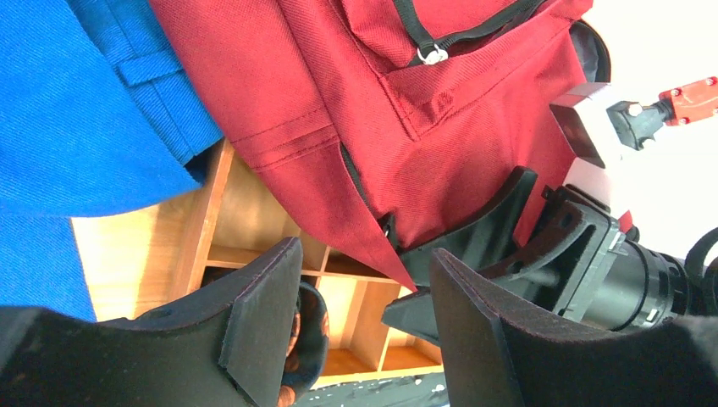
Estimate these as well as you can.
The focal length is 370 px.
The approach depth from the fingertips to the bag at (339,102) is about 3.3in.
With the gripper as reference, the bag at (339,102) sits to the left.
